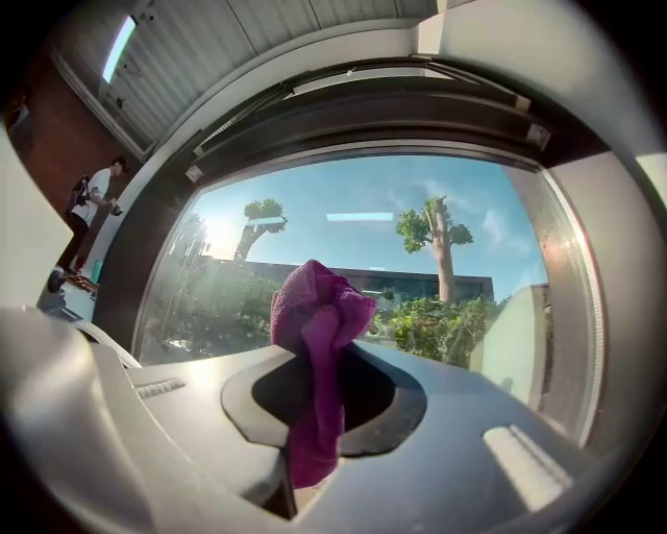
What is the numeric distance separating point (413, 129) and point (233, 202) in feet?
1.373

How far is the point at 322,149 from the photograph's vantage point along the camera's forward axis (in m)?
0.264

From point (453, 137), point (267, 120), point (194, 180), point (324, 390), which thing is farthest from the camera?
point (194, 180)

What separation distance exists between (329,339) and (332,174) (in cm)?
28.9

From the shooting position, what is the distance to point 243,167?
1.027ft

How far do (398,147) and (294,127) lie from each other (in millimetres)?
200

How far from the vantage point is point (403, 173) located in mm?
244

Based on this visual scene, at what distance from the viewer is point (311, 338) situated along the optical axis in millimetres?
88

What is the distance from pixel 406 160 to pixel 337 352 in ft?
1.030

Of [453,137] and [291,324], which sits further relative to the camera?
[453,137]

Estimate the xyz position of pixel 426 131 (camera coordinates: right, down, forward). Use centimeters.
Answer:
(15.9, -21.9, 19.7)

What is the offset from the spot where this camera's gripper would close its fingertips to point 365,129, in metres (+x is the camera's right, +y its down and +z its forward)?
(0.066, -0.286, 0.121)

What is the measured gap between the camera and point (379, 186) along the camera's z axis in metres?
0.255

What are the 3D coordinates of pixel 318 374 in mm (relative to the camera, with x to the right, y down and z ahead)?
(-9, 73, 89)

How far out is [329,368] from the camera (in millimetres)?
91

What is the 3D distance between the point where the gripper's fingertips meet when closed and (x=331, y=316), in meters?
0.027

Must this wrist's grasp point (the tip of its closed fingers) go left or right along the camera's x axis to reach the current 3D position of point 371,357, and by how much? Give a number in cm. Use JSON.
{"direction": "right", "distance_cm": 2.9}

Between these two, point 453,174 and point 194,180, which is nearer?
point 453,174

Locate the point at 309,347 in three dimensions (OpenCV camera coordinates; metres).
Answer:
(-0.014, 0.052, 0.088)

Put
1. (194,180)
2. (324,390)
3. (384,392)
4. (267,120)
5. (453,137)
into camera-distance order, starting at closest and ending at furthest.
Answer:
(384,392) → (324,390) → (453,137) → (267,120) → (194,180)

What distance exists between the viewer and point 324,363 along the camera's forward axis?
0.294ft

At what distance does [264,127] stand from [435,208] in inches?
14.16

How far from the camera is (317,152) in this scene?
0.271m

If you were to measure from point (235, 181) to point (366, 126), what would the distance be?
34.3cm

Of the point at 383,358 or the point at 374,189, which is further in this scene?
the point at 374,189

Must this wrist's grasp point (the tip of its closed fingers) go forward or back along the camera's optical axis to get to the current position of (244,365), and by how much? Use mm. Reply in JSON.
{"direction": "back", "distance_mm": 43}

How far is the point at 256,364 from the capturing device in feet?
0.216
